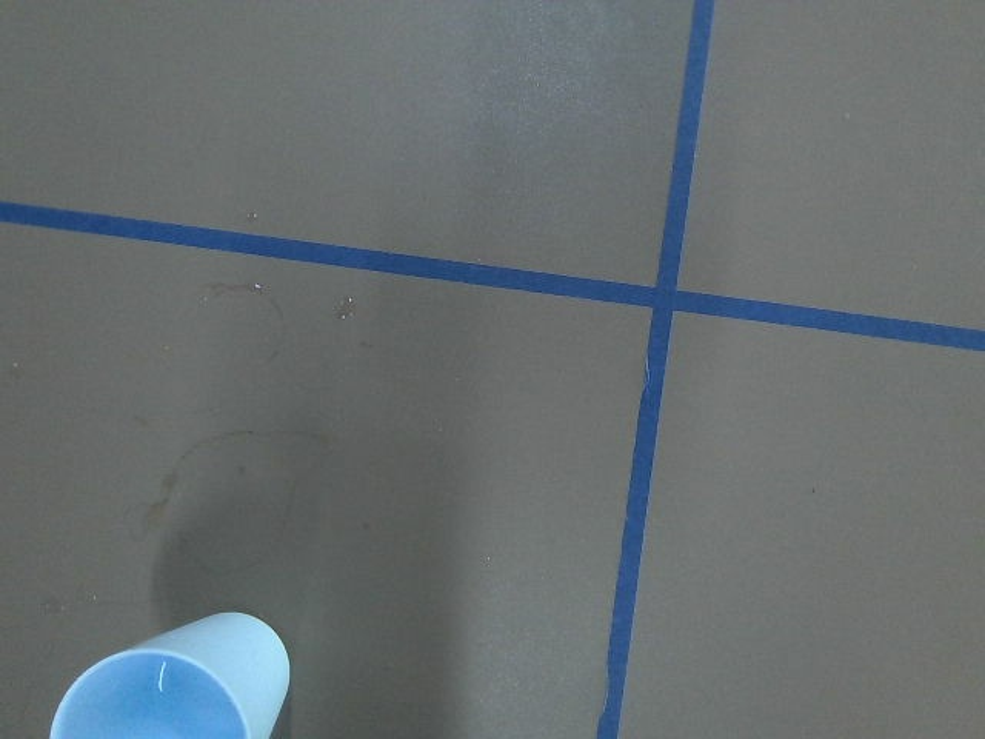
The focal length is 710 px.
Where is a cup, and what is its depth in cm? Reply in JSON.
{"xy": [237, 688], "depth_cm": 26.6}
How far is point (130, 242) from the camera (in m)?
0.35
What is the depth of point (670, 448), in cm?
34.4
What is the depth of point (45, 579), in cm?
34.7
